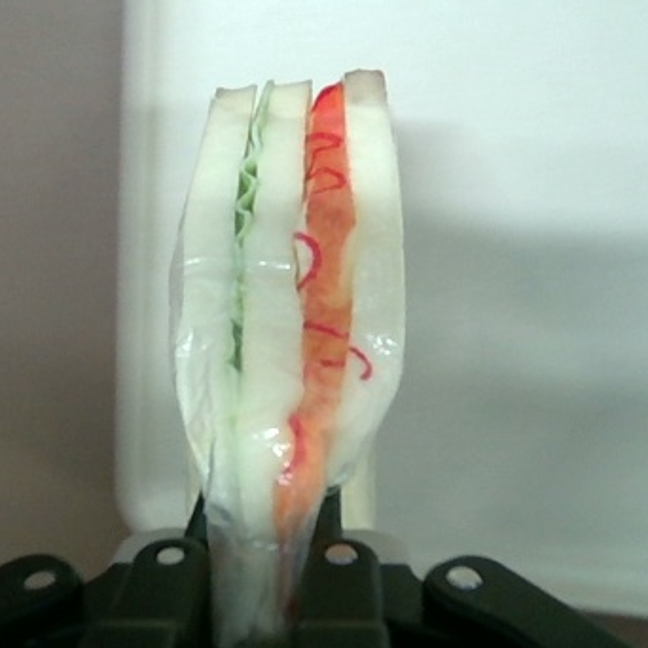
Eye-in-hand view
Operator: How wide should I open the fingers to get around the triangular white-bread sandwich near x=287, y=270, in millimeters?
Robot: Around 42 mm.
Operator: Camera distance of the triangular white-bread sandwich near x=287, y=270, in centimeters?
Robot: Around 14.0 cm.
